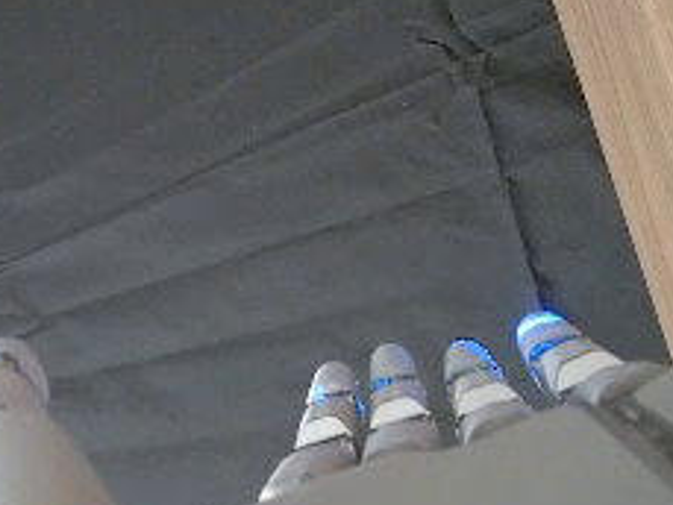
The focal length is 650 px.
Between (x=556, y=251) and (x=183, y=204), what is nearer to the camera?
(x=556, y=251)

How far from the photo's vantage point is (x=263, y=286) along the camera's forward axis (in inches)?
29.06

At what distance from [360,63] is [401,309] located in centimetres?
24.1

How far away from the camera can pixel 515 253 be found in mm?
661

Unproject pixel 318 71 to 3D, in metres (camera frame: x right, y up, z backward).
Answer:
(-0.025, 0.179, -0.724)

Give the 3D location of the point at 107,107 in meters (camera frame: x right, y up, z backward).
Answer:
(-0.297, 0.172, -0.807)

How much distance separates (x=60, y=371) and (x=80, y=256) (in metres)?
0.140

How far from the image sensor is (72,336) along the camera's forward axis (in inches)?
31.21

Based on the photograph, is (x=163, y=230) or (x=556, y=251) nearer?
(x=556, y=251)

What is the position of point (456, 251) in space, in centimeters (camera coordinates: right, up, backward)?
(11.2, 0.0, -67.8)

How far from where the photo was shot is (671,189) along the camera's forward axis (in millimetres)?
442

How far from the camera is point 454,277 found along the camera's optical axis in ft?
2.225

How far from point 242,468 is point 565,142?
45.3 centimetres

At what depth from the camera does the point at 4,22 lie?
2.882ft

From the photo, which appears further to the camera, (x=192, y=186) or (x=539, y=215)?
(x=192, y=186)

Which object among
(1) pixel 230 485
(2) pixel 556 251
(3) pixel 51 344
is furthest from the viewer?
(3) pixel 51 344

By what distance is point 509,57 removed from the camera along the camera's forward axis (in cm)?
66.5

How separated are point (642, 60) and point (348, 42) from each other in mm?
348

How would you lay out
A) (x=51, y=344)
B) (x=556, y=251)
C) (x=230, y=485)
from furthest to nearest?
1. (x=51, y=344)
2. (x=230, y=485)
3. (x=556, y=251)

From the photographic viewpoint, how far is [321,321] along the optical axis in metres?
0.718

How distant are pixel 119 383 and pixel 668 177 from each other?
0.605 meters

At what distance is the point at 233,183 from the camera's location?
751 mm

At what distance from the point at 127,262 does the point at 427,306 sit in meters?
0.365
